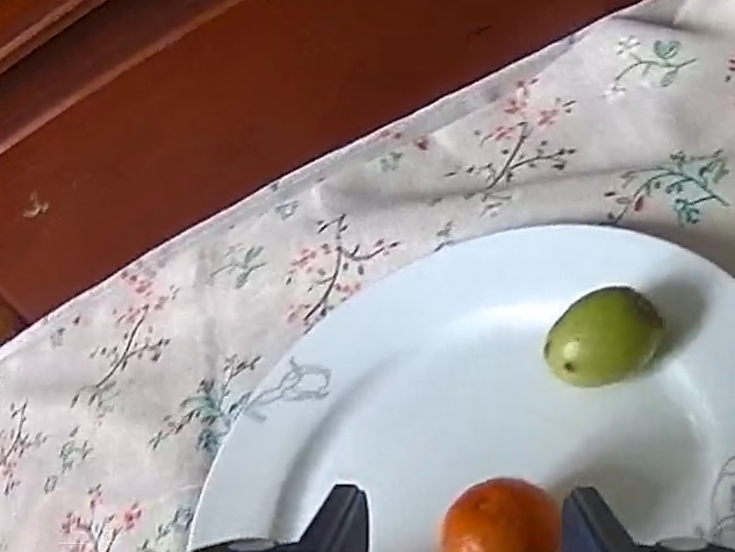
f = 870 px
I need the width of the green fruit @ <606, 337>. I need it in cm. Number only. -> 3.5
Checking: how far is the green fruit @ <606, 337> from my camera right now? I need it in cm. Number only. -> 25.3
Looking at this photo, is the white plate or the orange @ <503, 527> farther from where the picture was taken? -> white plate
